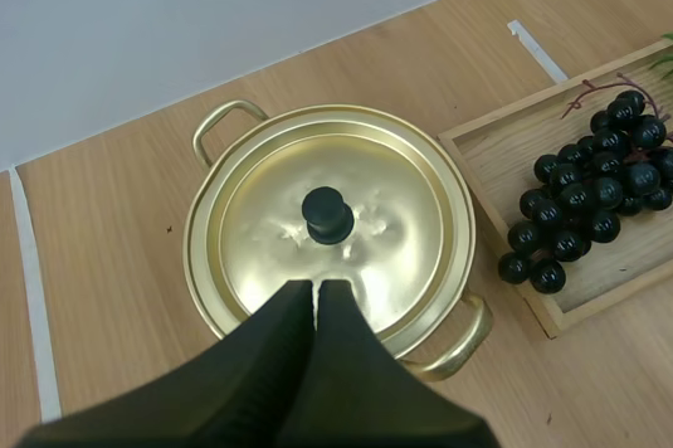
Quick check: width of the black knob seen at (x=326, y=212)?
roughly 2.4 cm
